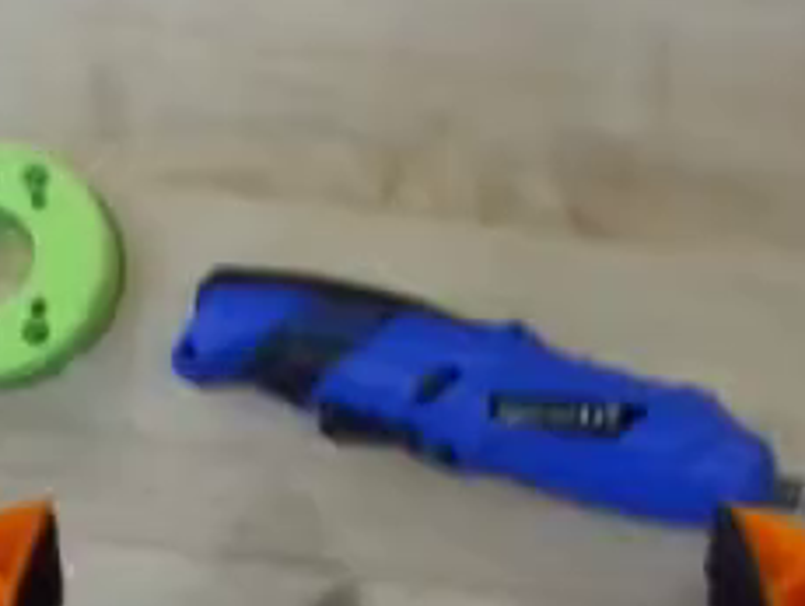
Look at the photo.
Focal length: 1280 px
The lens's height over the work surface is 44.8 centimeters.
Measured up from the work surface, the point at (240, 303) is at 3.6 centimeters.
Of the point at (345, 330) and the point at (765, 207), the point at (765, 207) is lower.
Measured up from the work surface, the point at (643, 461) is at 4.2 centimeters.
